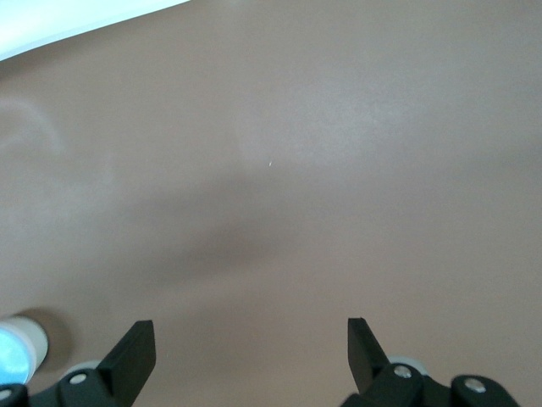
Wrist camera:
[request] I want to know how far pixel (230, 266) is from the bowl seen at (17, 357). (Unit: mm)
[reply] 367 mm
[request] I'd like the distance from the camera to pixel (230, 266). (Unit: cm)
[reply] 54.3 cm
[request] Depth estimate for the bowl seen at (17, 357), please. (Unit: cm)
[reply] 51.9 cm
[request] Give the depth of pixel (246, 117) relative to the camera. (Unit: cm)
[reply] 50.5 cm
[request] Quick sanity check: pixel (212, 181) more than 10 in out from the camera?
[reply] yes
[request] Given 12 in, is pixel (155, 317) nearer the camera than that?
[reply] no
